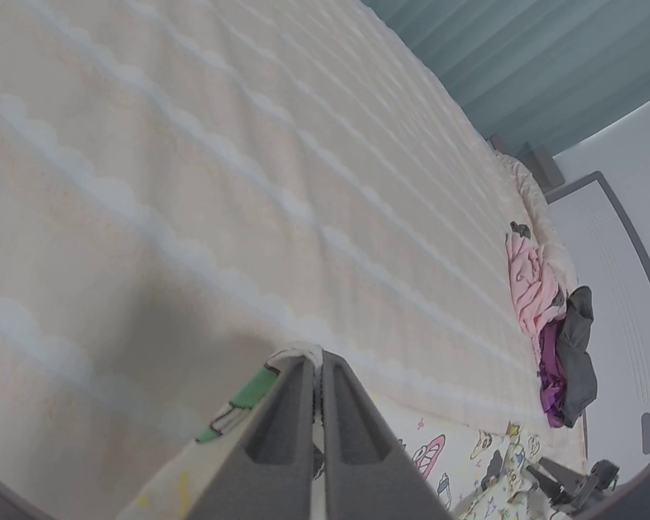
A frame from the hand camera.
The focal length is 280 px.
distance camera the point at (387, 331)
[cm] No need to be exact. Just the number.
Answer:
22
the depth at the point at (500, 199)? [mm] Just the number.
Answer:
753
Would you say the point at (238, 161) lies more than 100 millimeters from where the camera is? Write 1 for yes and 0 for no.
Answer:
1
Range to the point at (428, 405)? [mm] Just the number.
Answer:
228
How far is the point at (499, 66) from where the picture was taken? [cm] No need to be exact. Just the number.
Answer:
97
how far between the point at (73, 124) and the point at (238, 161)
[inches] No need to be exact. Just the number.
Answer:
4
